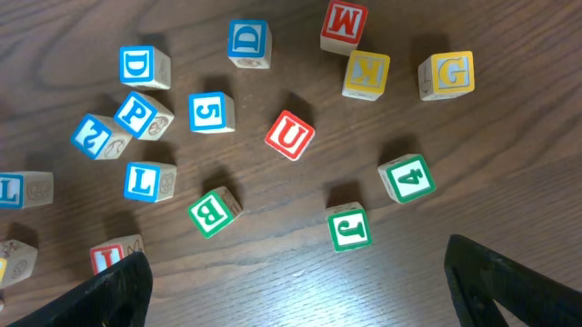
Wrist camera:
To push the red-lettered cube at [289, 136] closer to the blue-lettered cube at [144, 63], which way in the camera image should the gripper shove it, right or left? left
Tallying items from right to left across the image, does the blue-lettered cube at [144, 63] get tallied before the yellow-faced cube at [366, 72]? no
